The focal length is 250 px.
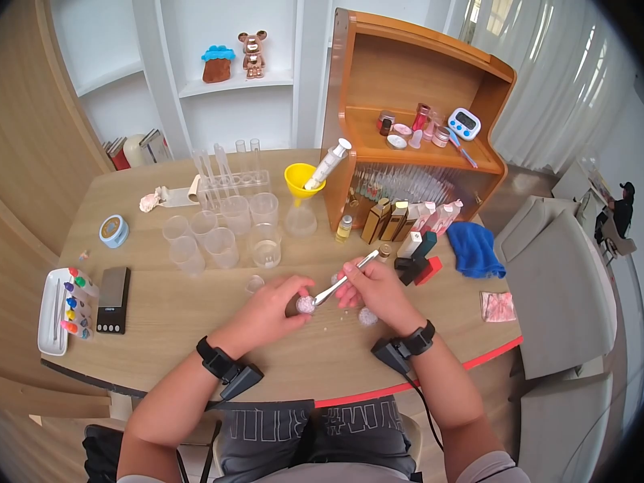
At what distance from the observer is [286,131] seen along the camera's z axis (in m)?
1.356

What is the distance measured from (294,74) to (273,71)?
12.2cm

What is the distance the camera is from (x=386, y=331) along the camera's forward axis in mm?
401

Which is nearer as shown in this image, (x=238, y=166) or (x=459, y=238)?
(x=238, y=166)

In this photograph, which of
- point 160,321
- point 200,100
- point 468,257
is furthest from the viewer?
point 200,100

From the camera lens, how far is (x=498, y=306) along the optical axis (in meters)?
0.437

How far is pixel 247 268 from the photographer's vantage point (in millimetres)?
434

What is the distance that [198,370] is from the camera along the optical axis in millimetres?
269

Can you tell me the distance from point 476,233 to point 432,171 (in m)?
0.184

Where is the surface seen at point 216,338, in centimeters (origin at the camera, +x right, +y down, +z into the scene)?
(-14.3, 13.5, 30.1)

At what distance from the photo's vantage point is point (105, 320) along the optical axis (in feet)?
1.016

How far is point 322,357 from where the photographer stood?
369mm

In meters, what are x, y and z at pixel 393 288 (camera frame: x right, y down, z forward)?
(0.103, 0.066, 0.339)

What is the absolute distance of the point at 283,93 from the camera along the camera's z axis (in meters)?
1.157

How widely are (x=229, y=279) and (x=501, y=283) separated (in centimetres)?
60.7

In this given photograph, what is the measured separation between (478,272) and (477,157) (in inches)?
9.53

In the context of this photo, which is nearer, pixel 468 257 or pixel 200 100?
pixel 468 257

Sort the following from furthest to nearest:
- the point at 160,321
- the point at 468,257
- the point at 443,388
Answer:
the point at 468,257 → the point at 160,321 → the point at 443,388

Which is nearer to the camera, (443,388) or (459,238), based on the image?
(443,388)

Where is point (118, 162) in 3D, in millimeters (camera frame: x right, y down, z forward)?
(-1261, -501, 1097)

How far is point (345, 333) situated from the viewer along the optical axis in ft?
1.282

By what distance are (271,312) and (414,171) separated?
45.9 centimetres

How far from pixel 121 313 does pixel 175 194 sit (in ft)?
1.006
